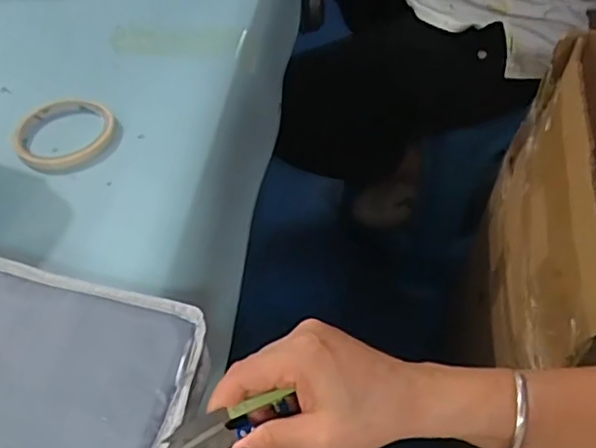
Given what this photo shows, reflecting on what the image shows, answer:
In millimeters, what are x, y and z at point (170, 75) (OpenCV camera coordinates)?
(-128, -148, 592)

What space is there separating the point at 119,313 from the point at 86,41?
35.4 cm

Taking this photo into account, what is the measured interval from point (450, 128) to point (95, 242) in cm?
67.1

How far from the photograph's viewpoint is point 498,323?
0.714 m

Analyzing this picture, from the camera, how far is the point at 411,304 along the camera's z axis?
4.143 feet

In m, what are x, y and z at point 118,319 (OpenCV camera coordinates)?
(-0.119, 0.063, 0.393)

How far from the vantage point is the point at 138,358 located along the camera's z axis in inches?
14.96

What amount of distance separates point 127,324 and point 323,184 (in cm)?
75.7

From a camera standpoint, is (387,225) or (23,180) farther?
(387,225)

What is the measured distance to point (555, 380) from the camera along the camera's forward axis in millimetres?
378

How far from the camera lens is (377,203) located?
1149 mm

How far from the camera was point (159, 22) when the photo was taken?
25.55 inches

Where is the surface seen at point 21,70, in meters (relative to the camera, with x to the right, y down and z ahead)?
(-0.285, -0.158, 0.601)

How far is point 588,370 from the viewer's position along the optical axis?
15.33 inches

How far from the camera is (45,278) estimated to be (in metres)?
0.412

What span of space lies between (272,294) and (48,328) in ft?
3.069

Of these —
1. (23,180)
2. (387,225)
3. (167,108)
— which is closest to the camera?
(23,180)

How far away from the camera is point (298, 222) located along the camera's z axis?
120.2cm

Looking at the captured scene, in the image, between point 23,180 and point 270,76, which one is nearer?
point 23,180

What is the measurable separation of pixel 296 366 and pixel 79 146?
31.4 cm

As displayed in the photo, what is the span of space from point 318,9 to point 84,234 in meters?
0.775

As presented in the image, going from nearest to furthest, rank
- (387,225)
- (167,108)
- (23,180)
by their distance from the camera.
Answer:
(23,180) < (167,108) < (387,225)

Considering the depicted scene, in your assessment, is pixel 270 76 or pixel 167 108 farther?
pixel 270 76
